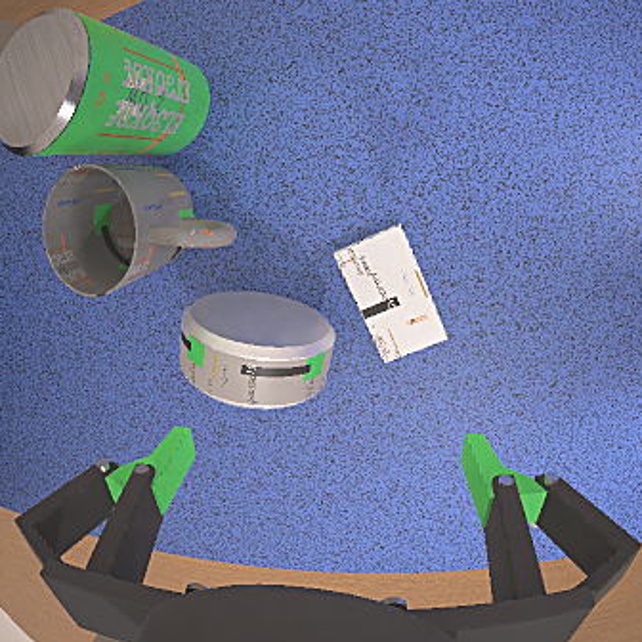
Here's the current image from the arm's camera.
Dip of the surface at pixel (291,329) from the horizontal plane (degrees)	90°
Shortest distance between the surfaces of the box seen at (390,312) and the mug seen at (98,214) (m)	0.057 meters
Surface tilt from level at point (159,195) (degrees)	88°
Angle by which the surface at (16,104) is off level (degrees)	0°
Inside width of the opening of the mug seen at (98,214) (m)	0.071 meters
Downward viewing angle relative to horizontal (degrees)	68°
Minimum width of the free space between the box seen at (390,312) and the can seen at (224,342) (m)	0.020 meters
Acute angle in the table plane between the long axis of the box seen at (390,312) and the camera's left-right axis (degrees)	64°
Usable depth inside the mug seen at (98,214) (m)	0.065 meters
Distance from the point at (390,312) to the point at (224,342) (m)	0.104 meters
